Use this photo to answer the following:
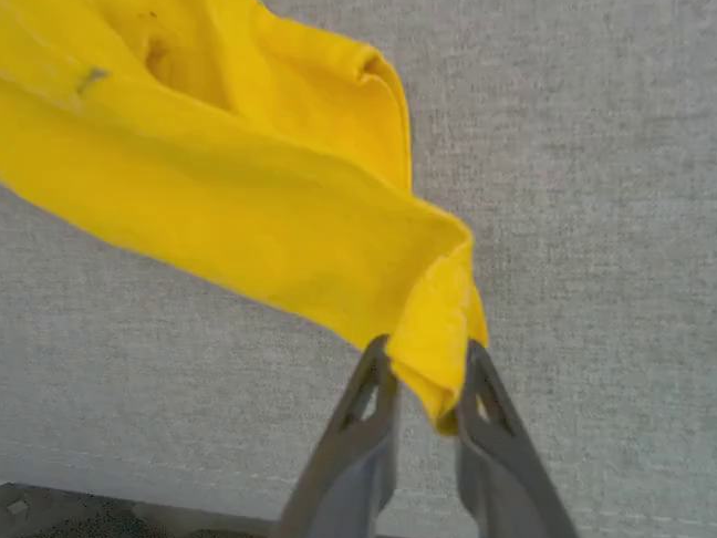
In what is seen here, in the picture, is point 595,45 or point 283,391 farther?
point 283,391

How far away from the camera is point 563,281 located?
0.12 m

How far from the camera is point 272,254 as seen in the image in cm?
13.1

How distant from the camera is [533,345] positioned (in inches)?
4.77

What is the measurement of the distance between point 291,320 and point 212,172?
4.2 cm

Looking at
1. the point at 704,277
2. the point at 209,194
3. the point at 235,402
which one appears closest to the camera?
the point at 704,277

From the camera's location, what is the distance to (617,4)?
0.11m

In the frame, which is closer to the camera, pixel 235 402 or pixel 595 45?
pixel 595 45

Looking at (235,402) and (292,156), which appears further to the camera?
(235,402)

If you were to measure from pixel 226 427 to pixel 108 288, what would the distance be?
52mm

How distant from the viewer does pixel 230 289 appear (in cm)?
15.0

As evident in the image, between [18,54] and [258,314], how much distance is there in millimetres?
83

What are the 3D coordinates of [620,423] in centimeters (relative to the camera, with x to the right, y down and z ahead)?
(5.9, 3.4, 11.6)

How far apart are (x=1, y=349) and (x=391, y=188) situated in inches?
5.67

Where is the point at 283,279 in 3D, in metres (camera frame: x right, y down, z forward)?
(-0.017, 0.003, 0.131)

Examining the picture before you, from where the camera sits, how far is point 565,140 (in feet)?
0.38

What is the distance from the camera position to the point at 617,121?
0.11m

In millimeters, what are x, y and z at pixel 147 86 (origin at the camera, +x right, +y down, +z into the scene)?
(-46, -40, 126)

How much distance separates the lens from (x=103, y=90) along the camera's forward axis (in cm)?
12.9

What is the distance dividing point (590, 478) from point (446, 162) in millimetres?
80

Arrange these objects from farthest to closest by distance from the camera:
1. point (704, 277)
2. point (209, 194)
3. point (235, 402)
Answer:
point (235, 402)
point (209, 194)
point (704, 277)

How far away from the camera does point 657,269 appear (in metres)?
0.11

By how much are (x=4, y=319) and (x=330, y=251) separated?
11.8 cm
